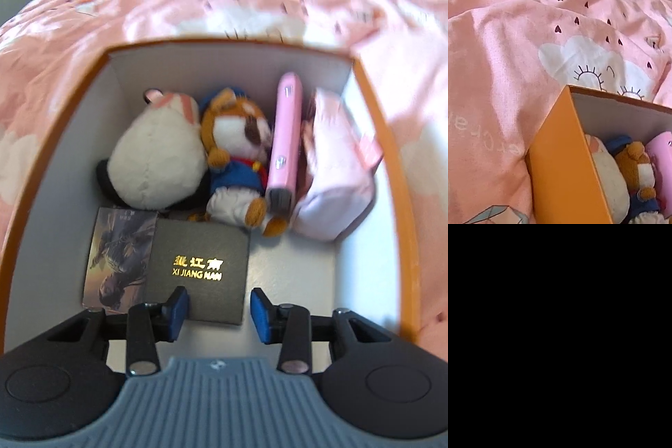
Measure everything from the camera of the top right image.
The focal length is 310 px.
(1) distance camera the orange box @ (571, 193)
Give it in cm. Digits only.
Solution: 26
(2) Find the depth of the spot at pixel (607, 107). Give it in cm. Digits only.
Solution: 33
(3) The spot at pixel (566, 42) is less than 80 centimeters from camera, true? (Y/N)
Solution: Y
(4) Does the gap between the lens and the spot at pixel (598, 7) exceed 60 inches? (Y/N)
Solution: N
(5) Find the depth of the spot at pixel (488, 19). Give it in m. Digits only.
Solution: 0.42
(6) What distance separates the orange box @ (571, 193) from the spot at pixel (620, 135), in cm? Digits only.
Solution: 14
